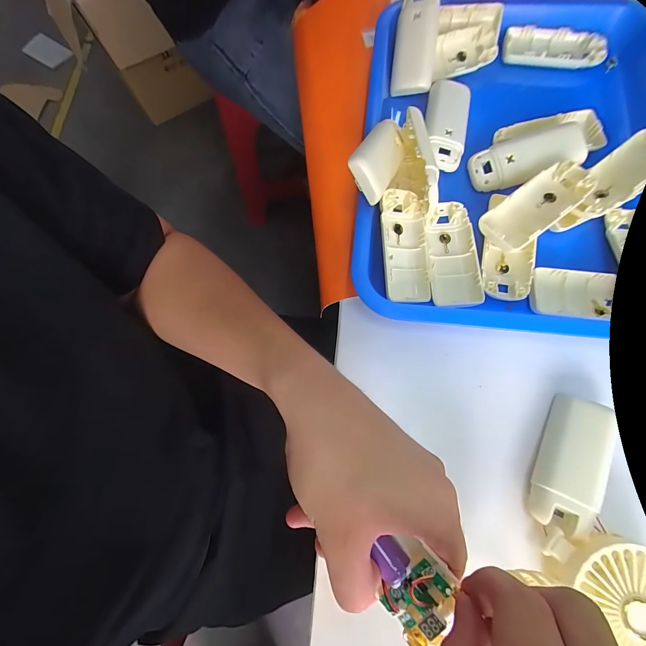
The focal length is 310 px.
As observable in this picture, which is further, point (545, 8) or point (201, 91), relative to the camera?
point (201, 91)

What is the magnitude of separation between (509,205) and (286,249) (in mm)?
1146

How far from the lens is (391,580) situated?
0.174 meters

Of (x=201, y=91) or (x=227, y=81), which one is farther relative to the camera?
(x=201, y=91)

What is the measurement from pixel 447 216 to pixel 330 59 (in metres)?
0.383

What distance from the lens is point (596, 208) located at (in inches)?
11.26

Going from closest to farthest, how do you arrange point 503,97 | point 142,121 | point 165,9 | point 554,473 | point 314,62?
point 554,473
point 503,97
point 314,62
point 165,9
point 142,121

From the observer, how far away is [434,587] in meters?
0.168

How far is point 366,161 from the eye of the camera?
10.36 inches

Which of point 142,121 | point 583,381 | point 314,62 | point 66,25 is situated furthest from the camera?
point 142,121

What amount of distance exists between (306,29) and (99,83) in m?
1.271

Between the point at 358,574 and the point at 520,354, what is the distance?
0.744 ft

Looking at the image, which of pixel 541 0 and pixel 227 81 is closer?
pixel 541 0

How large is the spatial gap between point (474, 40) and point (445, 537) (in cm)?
47.4

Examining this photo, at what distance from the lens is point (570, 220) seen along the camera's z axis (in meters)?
0.296

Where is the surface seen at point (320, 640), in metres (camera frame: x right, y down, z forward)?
(-0.002, 0.245, 0.243)

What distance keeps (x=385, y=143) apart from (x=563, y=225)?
185 mm

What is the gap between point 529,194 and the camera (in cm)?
29.8

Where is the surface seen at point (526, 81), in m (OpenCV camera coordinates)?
(0.241, -0.287, 0.374)

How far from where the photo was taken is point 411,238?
30.5cm

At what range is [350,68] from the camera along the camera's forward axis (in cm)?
50.7

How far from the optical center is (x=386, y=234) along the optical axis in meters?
0.283

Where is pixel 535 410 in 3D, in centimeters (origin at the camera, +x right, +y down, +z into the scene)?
(18.5, 7.6, 27.5)
